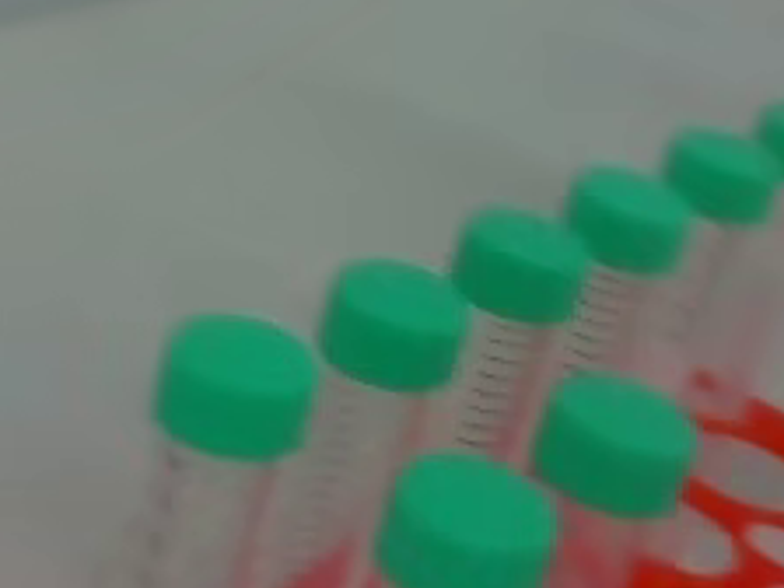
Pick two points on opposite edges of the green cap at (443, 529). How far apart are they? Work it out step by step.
True size ≈ 2.0 cm
Opposite edges: (388, 514), (546, 559)
Size in pixels = √((546 − 388)² + (559 − 514)²) = 164 px
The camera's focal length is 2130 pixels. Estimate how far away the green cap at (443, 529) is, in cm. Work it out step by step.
Depth = focal length × true size / size in pixels = 2130 × 2.0 / 164 = 26.0 cm
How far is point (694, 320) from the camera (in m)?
0.40
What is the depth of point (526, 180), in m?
0.67
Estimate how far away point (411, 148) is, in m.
0.67
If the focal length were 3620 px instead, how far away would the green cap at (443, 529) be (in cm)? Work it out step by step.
Depth = focal length × true size / size in pixels = 3620 × 2.0 / 164 = 44.1 cm
